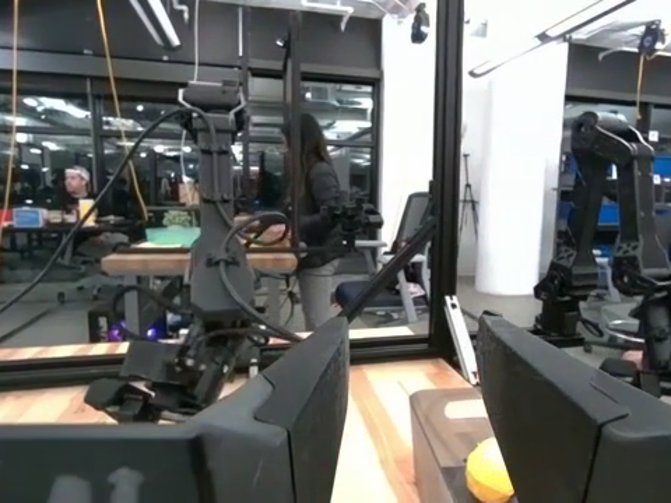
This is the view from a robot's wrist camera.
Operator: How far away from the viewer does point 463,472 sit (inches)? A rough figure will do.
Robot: Approximately 17 inches.
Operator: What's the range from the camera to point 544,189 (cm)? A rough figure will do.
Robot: Around 438 centimetres.
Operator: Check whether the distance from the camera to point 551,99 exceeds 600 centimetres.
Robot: nope
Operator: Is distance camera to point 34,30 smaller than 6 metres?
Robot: yep
